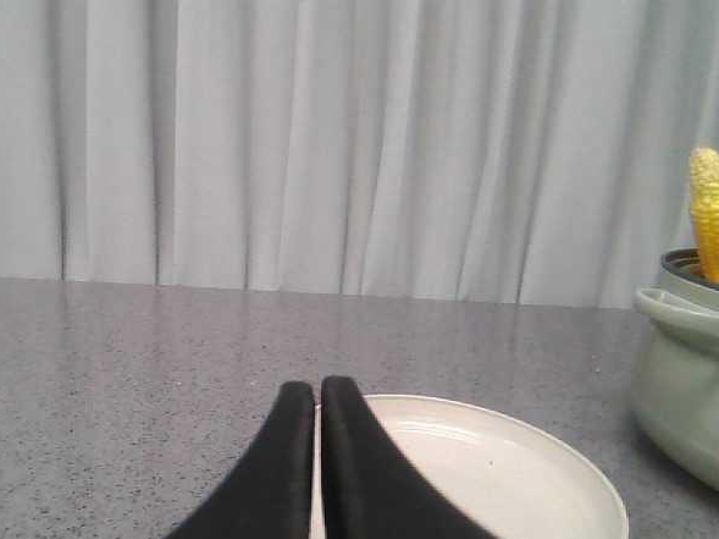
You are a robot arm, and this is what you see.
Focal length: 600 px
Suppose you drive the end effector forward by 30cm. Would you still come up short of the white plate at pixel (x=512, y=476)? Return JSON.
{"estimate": false}
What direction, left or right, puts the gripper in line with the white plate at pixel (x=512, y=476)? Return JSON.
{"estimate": "right"}
